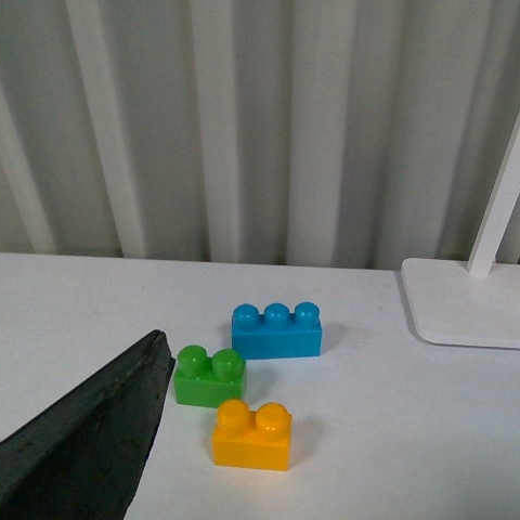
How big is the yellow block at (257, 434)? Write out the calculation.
True size ≈ 6.3 cm
Opposite edges: (213, 431), (291, 438)
Size in pixels = √((291 - 213)² + (438 - 431)²) = 78 px
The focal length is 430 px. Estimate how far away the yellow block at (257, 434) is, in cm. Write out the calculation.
Distance = focal length × true size / size in pixels = 430 × 6.3 / 78 = 34.7 cm
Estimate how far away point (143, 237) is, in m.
0.667
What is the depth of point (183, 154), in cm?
63.1
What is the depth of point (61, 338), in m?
0.499
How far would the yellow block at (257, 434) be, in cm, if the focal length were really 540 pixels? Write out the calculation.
Distance = focal length × true size / size in pixels = 540 × 6.3 / 78 = 43.6 cm
